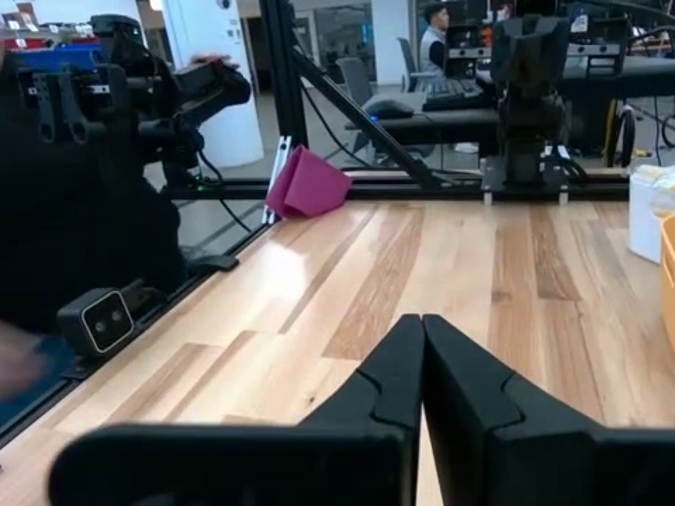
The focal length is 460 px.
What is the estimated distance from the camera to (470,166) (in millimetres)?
919

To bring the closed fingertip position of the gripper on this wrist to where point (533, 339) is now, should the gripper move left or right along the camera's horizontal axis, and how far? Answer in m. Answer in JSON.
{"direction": "right", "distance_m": 0.142}

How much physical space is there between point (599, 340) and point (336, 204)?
0.45m

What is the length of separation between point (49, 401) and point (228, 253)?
0.27m

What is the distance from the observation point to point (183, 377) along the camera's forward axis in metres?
0.38

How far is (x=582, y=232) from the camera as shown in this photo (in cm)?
54.1

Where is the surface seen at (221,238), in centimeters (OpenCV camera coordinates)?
(-16.6, -2.2, 68.1)

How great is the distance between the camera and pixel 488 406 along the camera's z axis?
0.06m

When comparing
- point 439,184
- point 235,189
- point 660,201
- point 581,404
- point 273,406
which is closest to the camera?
point 581,404

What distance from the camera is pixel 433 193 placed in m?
0.71

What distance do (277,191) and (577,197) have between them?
443 millimetres

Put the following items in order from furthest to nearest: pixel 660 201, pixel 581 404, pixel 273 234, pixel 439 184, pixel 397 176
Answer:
pixel 397 176
pixel 439 184
pixel 273 234
pixel 660 201
pixel 581 404

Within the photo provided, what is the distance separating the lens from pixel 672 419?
0.892 ft

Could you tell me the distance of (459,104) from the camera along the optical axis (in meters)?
1.07

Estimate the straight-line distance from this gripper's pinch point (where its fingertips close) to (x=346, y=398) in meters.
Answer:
0.05

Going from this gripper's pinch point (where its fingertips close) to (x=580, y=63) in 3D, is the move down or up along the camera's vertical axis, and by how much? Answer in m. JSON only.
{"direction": "up", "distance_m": 0.220}

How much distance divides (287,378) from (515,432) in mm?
323

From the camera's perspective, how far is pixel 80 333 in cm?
39.6

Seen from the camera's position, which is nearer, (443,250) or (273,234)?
(443,250)

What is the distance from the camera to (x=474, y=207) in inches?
26.01

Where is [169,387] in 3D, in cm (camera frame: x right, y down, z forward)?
(-13.1, 10.6, 37.1)

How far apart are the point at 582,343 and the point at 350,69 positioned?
3.04m

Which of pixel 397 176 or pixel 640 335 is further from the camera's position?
pixel 397 176

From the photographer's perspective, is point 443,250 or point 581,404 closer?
point 581,404

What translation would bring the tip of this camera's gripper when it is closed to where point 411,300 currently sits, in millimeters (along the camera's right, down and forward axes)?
(53, 28, 338)

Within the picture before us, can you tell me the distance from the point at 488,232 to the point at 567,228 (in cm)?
9.9

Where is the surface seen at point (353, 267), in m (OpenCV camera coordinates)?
(0.020, 0.017, 0.527)
